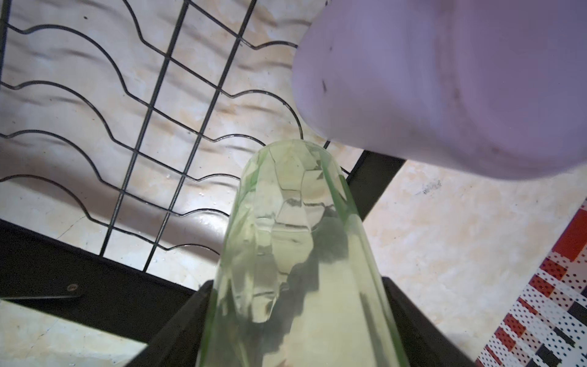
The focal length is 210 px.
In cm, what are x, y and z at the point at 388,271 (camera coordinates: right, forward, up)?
(11.7, 25.9, -10.7)

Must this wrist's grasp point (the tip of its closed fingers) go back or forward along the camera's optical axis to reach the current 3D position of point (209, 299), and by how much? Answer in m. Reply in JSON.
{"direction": "back", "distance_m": 0.025}

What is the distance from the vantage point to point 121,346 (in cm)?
25.8

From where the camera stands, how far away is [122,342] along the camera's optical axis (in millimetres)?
257

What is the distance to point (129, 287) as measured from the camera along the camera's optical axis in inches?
7.12

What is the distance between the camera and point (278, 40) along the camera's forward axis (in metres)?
0.155

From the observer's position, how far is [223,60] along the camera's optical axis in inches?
6.05

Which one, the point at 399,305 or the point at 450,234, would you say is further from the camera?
the point at 450,234

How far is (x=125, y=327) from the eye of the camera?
0.528 ft

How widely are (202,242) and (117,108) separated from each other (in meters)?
0.129

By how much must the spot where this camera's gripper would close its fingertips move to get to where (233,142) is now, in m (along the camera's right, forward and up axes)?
(-0.054, 0.081, 0.081)

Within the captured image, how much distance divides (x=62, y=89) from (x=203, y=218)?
0.443 ft

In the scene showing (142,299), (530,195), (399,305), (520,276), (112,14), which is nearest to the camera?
(399,305)

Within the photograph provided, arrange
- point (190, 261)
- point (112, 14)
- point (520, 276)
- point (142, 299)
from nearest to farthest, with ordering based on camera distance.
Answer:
point (112, 14) < point (142, 299) < point (190, 261) < point (520, 276)

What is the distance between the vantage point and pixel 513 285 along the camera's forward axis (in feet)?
0.968

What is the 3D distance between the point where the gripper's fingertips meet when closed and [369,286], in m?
0.038

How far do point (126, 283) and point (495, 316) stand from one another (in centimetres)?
48.8

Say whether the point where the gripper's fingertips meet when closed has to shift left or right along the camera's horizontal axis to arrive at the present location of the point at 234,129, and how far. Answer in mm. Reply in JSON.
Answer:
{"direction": "left", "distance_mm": 52}

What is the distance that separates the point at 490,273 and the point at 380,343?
33.5 cm

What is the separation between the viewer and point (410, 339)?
61 millimetres

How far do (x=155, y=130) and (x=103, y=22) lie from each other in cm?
6.9

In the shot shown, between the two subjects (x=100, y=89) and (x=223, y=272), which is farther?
(x=100, y=89)

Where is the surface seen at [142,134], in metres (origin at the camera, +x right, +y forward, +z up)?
(-0.121, 0.162, 0.034)

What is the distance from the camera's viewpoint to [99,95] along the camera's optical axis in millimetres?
152

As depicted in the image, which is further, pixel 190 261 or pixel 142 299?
pixel 190 261

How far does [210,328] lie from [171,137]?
148 millimetres

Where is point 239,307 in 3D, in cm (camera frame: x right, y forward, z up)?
(-1.7, 6.3, -3.6)
